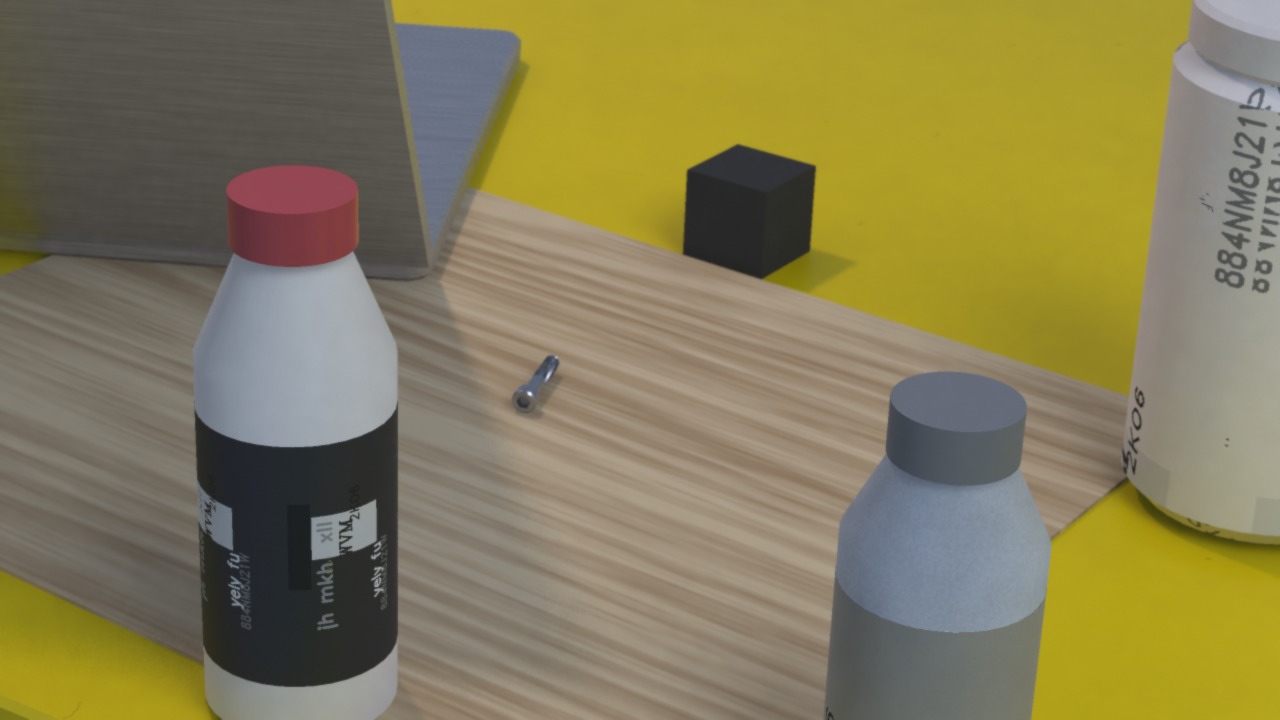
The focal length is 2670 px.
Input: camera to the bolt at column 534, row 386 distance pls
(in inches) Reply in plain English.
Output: Close to 32.2 in.
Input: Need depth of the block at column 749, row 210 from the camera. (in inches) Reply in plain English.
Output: It's 35.8 in away.
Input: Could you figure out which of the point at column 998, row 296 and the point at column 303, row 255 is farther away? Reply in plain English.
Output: The point at column 998, row 296 is further away.
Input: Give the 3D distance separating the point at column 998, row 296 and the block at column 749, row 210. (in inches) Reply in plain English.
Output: Straight line: 3.5 in.
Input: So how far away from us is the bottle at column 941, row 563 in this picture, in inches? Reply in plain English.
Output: Close to 22.8 in.
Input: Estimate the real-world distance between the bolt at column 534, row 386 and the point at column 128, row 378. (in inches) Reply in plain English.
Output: That's roughly 5.0 in.
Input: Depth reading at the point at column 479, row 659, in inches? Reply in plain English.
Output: Approximately 27.1 in.
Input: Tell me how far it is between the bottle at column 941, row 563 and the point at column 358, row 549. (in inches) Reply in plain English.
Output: Just about 5.6 in.
